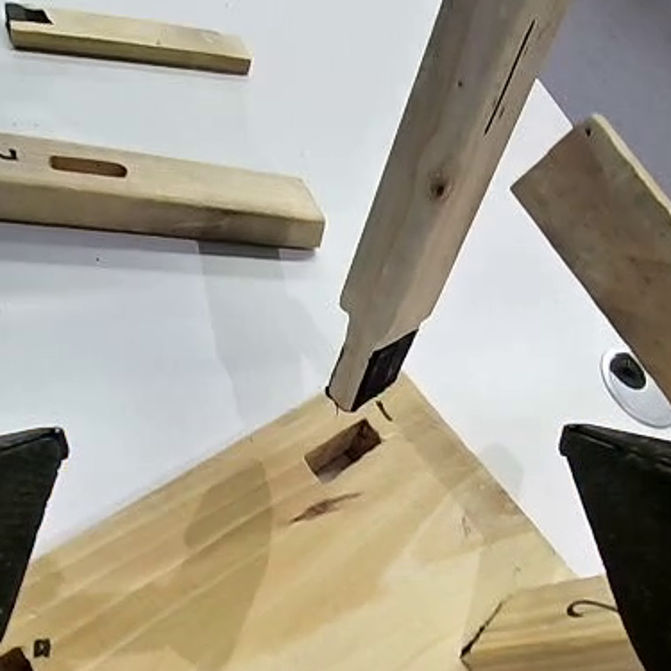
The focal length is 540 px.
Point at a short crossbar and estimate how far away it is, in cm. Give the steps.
Location: (126, 38)
Endpoints: (5, 24), (250, 56)
Size in pixels = √((250 - 5)² + (56 - 24)²) = 247 px
True size ≈ 14.4 cm
Distance from the camera = focal length × true size / size in pixels = 540 × 14.4 / 247 = 31.5 cm
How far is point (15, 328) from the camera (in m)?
0.222
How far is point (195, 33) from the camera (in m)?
0.351
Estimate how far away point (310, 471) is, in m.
0.206
